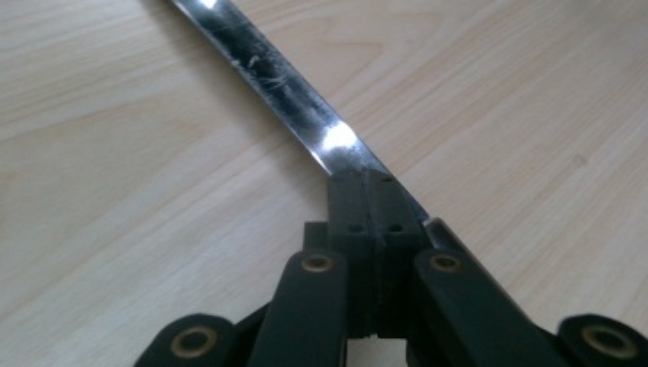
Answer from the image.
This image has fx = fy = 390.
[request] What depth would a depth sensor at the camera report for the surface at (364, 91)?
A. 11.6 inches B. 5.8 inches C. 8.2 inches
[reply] B. 5.8 inches
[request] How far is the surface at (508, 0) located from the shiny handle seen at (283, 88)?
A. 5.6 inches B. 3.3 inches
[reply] A. 5.6 inches
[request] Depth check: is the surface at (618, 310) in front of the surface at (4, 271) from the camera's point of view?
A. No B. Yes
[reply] A. No
